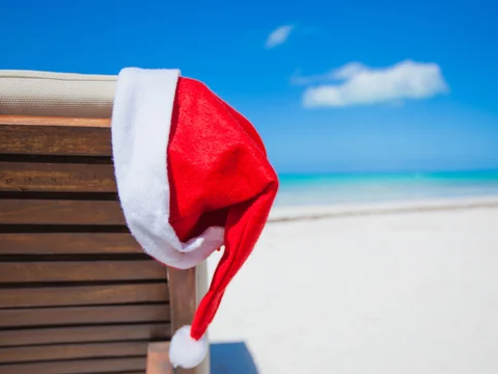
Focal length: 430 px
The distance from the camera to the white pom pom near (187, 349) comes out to 60.7 centimetres.
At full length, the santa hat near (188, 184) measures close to 33.4 centimetres.
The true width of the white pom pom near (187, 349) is 5.3 centimetres.
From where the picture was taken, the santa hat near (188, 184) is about 49.3 centimetres away.
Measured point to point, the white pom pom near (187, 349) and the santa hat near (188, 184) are 25.4 centimetres apart.
